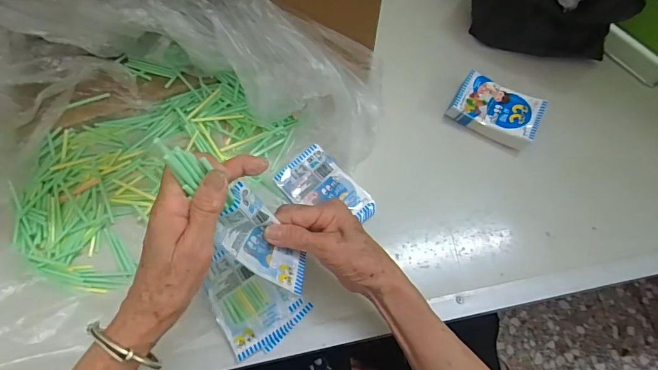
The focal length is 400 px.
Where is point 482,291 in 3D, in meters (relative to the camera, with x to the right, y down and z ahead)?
(0.165, 0.115, 0.431)

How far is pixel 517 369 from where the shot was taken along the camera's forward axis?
101.0cm

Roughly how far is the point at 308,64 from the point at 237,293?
24.9 cm

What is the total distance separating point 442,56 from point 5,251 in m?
0.63

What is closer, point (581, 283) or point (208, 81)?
point (581, 283)

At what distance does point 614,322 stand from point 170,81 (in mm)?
1244

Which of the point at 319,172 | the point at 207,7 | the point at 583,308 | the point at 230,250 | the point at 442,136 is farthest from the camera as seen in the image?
the point at 583,308

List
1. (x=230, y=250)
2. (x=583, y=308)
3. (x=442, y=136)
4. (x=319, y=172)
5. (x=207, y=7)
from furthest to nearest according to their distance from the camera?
(x=583, y=308) → (x=442, y=136) → (x=319, y=172) → (x=207, y=7) → (x=230, y=250)

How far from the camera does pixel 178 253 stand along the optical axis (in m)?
0.27

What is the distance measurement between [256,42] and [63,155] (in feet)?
0.91

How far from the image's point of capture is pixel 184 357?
1.309 ft

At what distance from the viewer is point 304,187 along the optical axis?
1.546ft

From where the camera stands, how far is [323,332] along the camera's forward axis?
0.41 meters

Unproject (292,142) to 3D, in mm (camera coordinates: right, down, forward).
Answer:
(-45, -52, 490)

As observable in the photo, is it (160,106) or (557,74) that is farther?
(557,74)

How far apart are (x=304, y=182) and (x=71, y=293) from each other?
0.27m

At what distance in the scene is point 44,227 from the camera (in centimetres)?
43.6

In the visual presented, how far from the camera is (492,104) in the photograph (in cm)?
51.4

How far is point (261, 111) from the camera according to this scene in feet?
1.50

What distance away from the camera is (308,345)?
1.337 feet

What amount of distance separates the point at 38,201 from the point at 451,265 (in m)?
0.47

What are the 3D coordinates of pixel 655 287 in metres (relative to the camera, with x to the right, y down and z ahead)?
(0.931, 0.292, 1.143)

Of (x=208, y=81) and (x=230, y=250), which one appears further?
(x=208, y=81)
